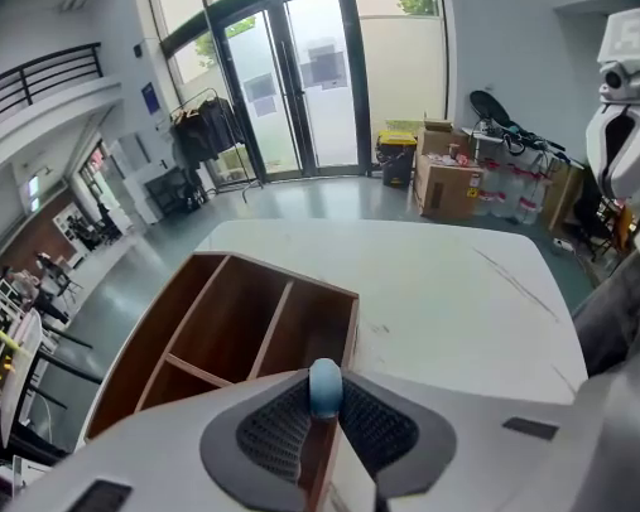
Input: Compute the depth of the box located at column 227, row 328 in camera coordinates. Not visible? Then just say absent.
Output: 0.5 feet
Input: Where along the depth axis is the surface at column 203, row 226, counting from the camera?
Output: 7.7 feet
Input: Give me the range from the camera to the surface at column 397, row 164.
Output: 6.6 feet
